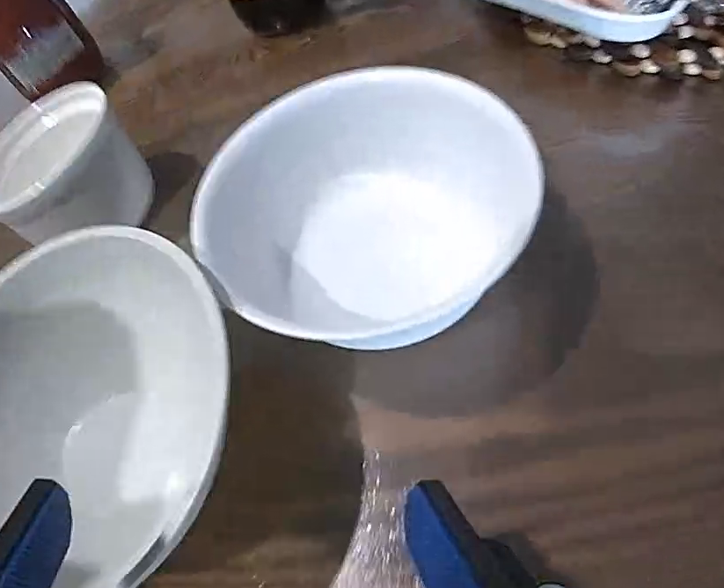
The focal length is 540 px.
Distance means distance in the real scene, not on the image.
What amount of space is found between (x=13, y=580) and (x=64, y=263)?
0.465 feet

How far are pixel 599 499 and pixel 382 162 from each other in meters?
0.15

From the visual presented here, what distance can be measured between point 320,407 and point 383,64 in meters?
0.19

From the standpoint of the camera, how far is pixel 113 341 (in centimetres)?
19.6

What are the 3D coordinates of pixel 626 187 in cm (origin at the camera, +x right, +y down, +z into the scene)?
(11.3, -4.6, 20.5)

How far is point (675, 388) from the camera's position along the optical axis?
0.16 meters

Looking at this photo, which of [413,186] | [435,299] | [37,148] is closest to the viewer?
[435,299]

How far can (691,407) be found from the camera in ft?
0.51

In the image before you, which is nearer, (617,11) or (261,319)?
(261,319)

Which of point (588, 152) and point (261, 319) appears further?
point (588, 152)

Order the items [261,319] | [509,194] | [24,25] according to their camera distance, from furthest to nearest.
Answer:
1. [24,25]
2. [509,194]
3. [261,319]

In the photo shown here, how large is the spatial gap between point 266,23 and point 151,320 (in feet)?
0.74

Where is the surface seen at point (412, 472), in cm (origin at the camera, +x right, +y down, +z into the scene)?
(1.7, 5.6, 16.6)

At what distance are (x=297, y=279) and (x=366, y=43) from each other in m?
0.17

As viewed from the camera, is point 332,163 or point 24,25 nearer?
point 332,163

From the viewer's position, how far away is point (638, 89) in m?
0.23

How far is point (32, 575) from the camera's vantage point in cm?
7.5

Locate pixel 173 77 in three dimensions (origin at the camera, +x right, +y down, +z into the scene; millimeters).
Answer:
(-121, -151, 333)

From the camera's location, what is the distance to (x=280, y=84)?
29.4 cm

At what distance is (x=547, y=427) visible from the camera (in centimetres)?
16.4

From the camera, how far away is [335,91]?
201 mm

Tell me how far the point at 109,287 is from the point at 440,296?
0.12 metres

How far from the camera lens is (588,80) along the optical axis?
0.795 ft
